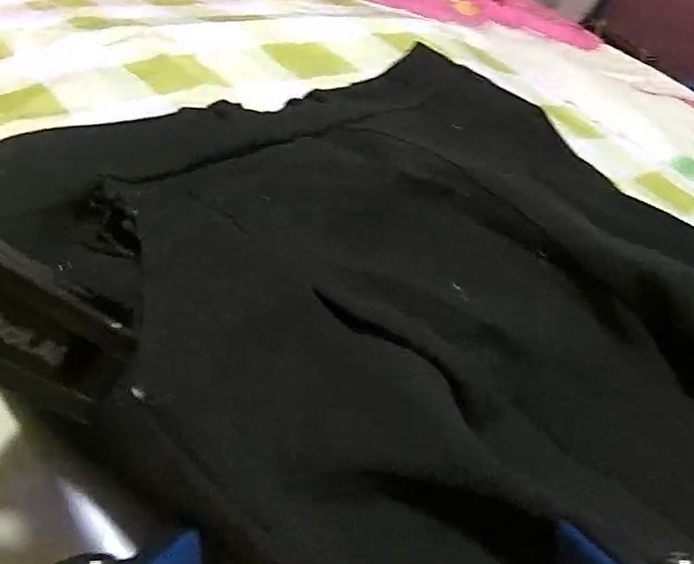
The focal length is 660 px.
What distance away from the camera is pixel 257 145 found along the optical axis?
272 mm

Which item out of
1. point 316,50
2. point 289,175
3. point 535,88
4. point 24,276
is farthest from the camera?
point 535,88

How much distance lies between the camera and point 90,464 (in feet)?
0.485

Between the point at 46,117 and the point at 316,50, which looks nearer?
the point at 46,117

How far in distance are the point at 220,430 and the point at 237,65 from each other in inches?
13.10

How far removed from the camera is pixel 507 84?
55.3 cm

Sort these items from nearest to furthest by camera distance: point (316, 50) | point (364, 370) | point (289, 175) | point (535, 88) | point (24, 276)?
point (24, 276) → point (364, 370) → point (289, 175) → point (316, 50) → point (535, 88)

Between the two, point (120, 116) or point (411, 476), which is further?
point (120, 116)

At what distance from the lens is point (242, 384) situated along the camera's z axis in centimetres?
16.0

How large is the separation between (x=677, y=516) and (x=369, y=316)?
0.367ft

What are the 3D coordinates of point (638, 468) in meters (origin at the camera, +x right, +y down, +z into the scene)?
(0.093, 0.058, 0.192)

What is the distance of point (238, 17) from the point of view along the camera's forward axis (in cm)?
53.9

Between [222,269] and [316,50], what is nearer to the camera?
[222,269]

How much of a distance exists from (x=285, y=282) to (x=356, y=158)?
10.2 centimetres

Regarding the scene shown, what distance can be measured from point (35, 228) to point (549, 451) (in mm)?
171

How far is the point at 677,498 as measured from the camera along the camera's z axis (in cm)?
18.3

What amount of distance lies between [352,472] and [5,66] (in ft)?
1.160

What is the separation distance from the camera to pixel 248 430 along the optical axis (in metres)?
0.149

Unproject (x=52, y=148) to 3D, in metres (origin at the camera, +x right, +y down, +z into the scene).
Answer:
(-0.110, -0.052, 0.228)

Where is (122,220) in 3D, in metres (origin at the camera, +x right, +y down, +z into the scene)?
(-0.072, -0.021, 0.205)

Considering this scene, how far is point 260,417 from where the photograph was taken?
0.153 metres

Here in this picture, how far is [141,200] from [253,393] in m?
0.089

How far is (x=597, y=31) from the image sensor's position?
1.887 m
